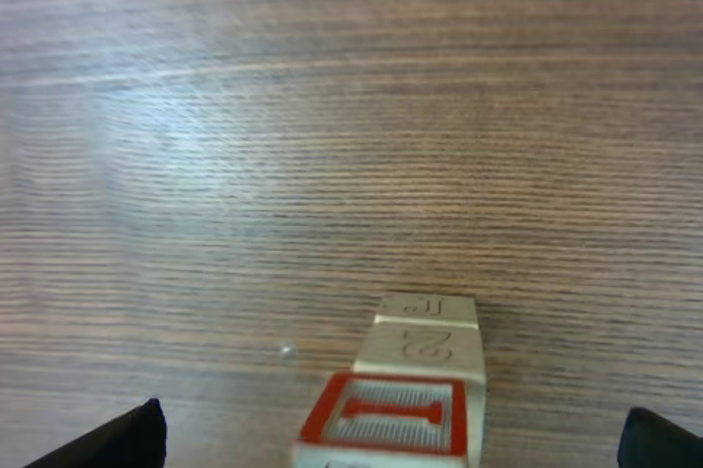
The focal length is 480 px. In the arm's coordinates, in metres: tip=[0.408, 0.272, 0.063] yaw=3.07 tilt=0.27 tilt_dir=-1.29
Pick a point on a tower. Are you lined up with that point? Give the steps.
Tower: pixel (390, 419)
Where the gripper would land: (391, 430)
Error right in the picture ≈ 0.001 m
Error up in the picture ≈ 0.006 m
Picture right, in the arm's axes = (cos(yaw), sin(yaw)) = (cos(3.07), sin(3.07)) = (-0.997, 0.072)
Picture up, in the arm's axes = (-sin(yaw), cos(yaw)) = (-0.072, -0.997)
Move = error right × picture right + error up × picture up = 0.001 × (-0.997, 0.072) + 0.006 × (-0.072, -0.997) = (-0.001, -0.006) m
Target = tip + move = (0.408, 0.272) + (-0.001, -0.006) = (0.407, 0.266) m
Distance to move = √((-0.001)² + (-0.006)²) = 0.006 m
Lined up (within 0.02 m)? 0.006 < 0.02, so yes
